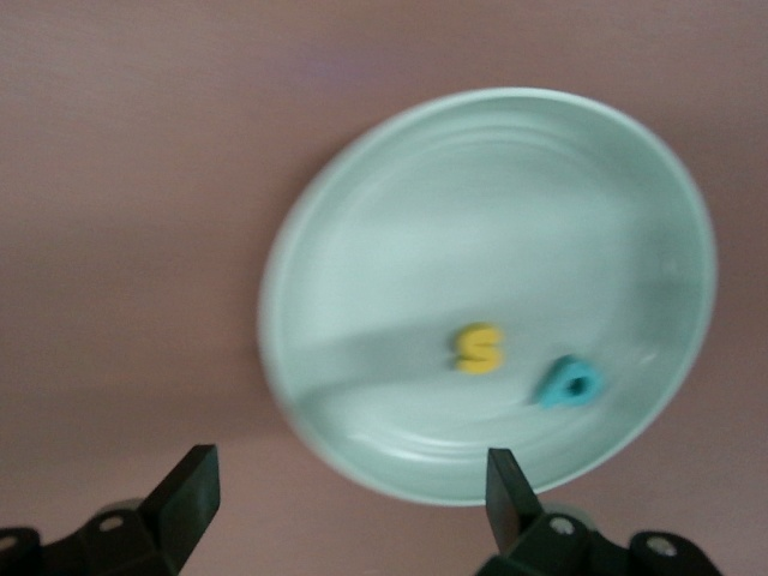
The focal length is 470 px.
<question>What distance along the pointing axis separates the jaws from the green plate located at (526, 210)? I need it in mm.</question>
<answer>About 53 millimeters along the axis.</answer>
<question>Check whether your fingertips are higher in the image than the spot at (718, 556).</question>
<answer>Yes.</answer>
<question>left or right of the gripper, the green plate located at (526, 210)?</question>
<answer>Hmm, right.</answer>
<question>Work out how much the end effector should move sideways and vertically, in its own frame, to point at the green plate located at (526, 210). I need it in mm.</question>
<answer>It's 73 millimeters to the right and 90 millimeters up in the gripper's frame.</answer>
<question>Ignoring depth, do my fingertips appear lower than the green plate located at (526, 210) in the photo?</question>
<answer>Yes.</answer>
